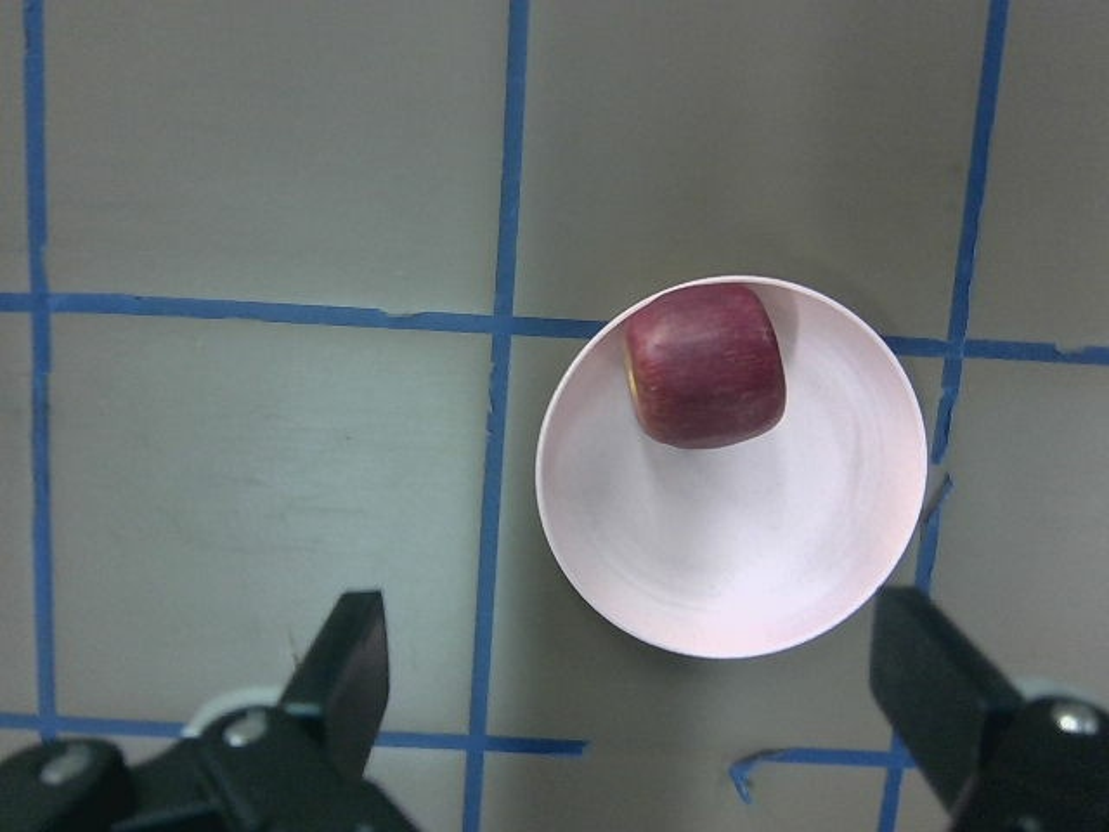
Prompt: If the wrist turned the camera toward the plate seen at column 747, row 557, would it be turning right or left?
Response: right

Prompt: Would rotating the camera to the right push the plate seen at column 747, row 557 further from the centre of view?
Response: no

